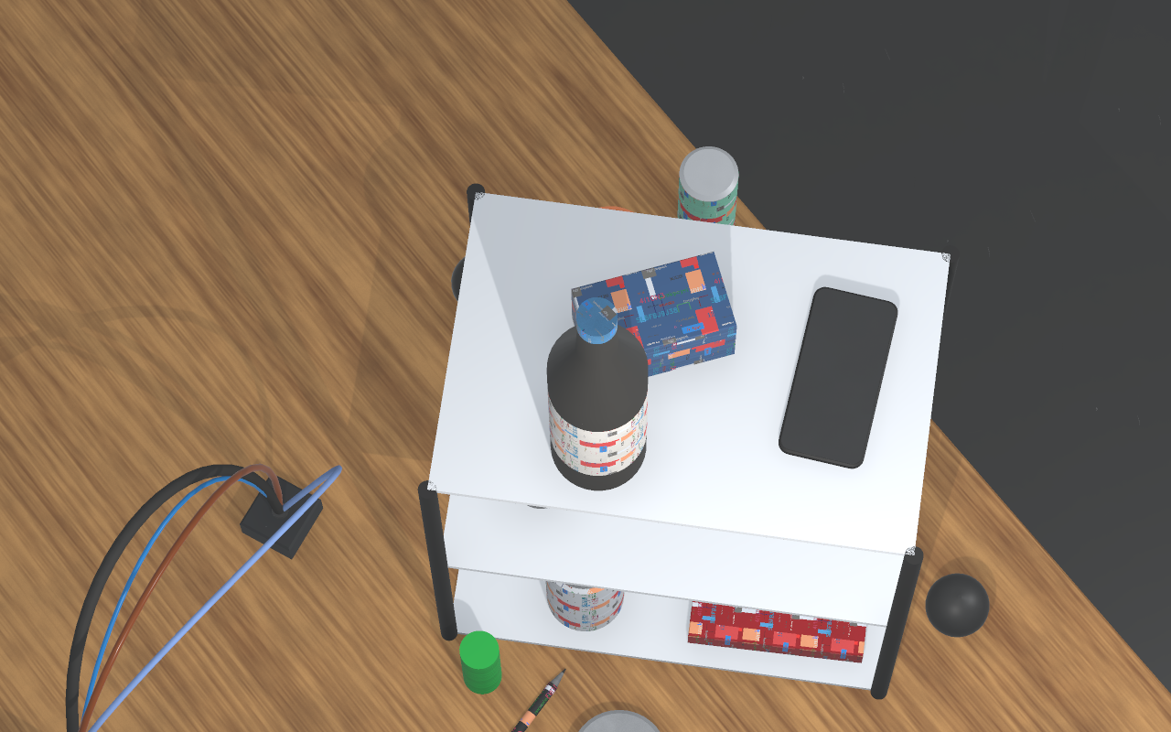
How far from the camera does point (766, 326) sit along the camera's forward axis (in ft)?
10.24

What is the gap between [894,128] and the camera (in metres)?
4.58

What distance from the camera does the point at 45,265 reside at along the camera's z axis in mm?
3604

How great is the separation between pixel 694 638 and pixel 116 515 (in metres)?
0.54

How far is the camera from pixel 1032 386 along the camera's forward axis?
4.48m

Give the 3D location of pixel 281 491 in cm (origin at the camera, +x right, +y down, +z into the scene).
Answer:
(-26.9, 11.1, 345.7)

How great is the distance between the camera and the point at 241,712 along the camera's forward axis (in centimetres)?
346.5

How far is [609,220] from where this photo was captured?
3151mm

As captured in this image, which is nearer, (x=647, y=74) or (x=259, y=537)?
(x=259, y=537)

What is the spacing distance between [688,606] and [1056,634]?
329 millimetres

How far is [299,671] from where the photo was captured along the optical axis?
3.48 m

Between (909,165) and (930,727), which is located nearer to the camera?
(930,727)

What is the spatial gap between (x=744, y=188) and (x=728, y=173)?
1.08m

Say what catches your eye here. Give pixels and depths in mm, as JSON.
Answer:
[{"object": "cylinder", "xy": [480, 662], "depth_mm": 3387}, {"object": "bottle", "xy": [597, 400], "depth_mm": 2887}]

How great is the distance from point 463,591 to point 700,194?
413 millimetres

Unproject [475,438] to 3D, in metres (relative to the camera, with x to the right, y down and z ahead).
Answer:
(-0.087, 0.058, 3.091)

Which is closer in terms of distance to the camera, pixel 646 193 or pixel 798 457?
pixel 798 457

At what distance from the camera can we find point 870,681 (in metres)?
3.46
